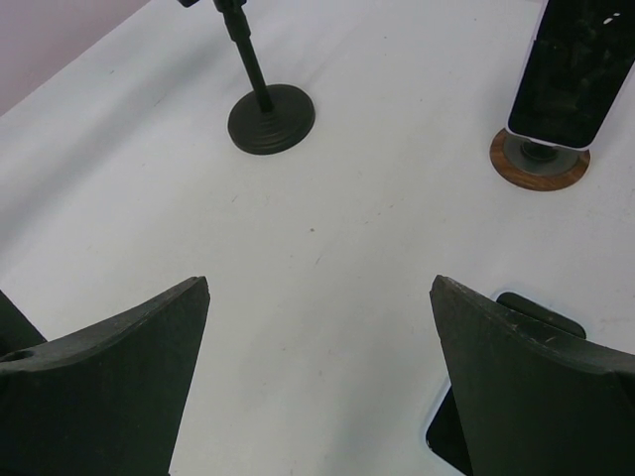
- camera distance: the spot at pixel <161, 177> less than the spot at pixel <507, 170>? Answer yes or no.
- no
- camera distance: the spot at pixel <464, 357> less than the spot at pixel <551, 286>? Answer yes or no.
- yes
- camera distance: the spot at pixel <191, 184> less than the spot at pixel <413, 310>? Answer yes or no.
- no
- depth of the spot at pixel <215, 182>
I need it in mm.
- 464 mm.
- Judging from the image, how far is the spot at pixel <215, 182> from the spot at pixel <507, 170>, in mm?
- I'd say 324 mm.
